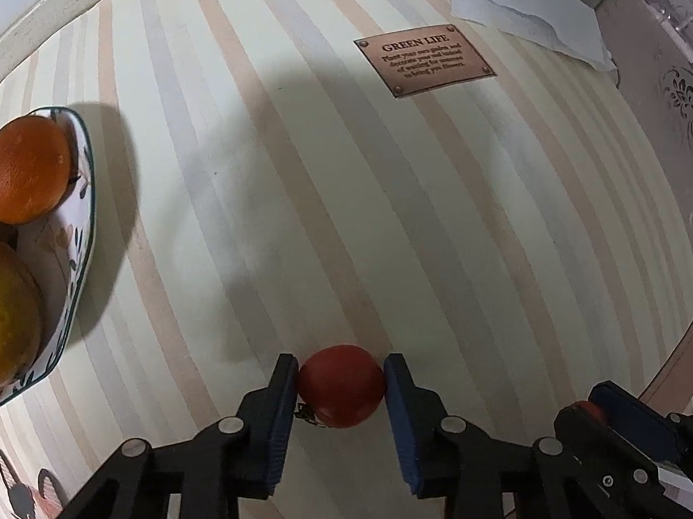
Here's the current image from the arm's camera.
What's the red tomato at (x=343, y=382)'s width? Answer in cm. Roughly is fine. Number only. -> 3
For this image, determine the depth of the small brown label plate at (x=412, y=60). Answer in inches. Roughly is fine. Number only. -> 6
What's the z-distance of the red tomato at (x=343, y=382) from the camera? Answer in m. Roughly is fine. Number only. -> 0.11
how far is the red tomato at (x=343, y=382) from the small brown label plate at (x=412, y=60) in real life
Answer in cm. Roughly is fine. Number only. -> 17
